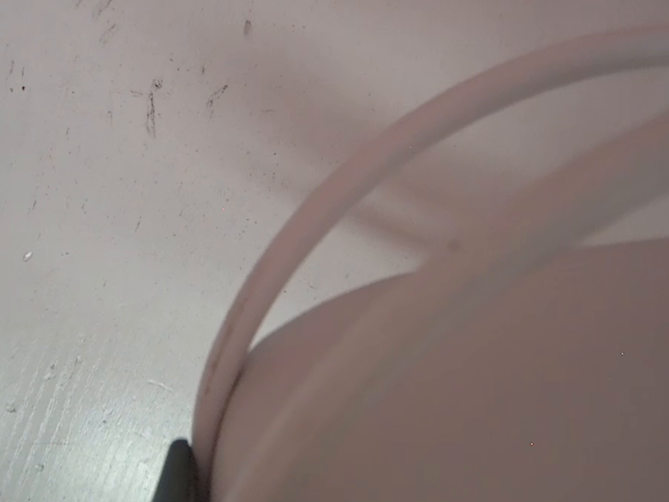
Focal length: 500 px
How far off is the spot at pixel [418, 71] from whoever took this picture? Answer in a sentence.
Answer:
Looking through the camera, the spot at pixel [418, 71] is about 230 mm away.
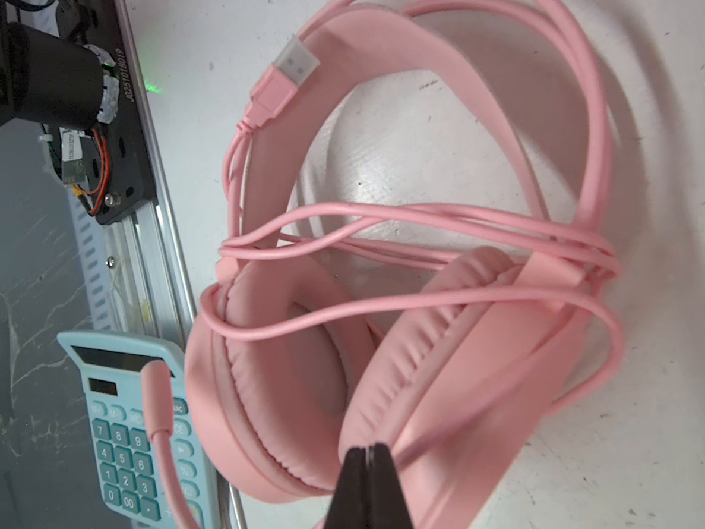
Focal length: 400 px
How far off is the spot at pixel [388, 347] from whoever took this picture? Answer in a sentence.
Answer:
Looking through the camera, the spot at pixel [388, 347] is about 123 mm away.
